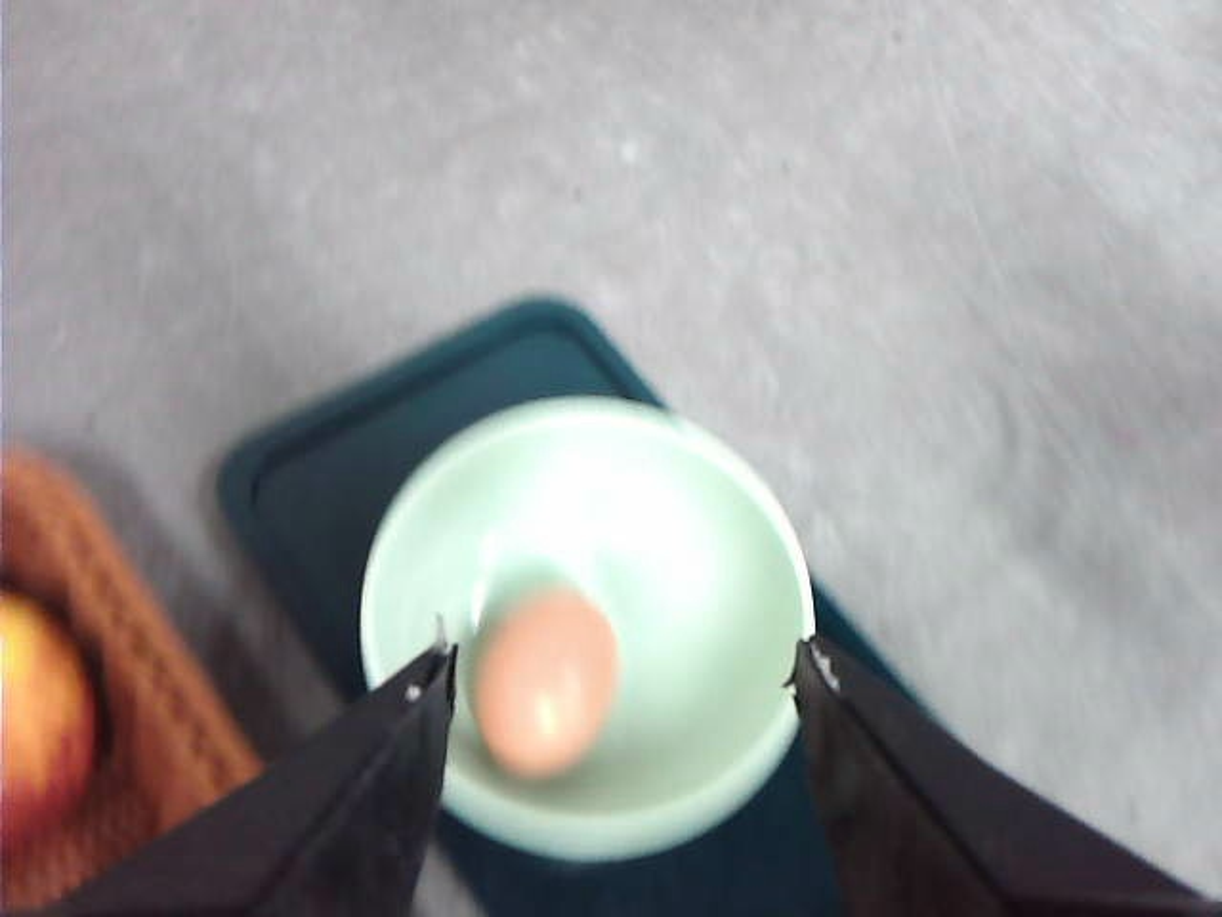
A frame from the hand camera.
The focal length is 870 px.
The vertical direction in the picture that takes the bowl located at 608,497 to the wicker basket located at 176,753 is down.
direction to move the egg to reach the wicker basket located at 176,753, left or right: left
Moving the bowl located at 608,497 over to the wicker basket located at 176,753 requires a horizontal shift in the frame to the left.
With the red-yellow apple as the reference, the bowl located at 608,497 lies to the right in the picture.
